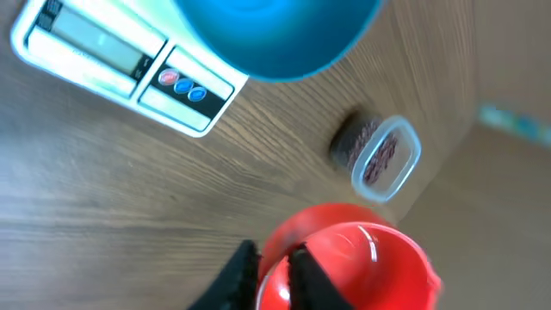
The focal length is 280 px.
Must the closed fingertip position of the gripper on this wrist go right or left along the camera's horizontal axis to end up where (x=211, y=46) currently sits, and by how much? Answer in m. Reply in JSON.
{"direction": "left", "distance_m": 0.035}

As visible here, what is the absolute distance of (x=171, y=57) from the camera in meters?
0.216

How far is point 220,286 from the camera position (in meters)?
0.063

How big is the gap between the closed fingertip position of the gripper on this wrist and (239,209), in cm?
29.0

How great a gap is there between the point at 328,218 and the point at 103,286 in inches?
12.79

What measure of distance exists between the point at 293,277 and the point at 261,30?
0.198m

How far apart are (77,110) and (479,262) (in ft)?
2.852

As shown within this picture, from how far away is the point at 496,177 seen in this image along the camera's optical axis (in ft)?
2.414

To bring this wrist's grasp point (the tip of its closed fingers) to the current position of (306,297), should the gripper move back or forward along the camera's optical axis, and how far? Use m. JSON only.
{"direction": "back", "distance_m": 0.036}

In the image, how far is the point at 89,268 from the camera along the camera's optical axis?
28.5cm

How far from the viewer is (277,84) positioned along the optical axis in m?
0.319

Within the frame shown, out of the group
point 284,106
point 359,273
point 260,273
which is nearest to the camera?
point 260,273

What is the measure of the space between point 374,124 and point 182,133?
0.252m

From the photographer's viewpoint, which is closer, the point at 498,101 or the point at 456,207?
the point at 498,101

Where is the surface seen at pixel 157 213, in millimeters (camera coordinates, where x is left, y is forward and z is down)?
(129, 304, 63)

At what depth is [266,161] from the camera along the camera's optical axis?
364 mm

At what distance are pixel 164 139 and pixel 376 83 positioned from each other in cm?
32.0

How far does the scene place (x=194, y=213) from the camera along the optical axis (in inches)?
13.18

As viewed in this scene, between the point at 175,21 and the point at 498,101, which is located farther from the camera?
the point at 498,101

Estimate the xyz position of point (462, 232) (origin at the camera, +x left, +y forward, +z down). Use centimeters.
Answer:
(-49.2, 73.2, 20.4)

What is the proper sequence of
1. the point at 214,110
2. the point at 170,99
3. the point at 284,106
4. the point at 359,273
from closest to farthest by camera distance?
the point at 359,273 < the point at 170,99 < the point at 214,110 < the point at 284,106

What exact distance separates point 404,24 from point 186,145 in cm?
34.8

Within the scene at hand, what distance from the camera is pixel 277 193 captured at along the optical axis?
410mm

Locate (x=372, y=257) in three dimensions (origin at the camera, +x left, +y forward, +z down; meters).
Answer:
(-0.041, 0.119, 0.044)

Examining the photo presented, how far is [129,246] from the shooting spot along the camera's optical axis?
11.88 inches

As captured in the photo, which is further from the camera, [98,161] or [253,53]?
[98,161]

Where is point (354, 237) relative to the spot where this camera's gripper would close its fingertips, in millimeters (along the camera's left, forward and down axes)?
(-32, 18, -1)
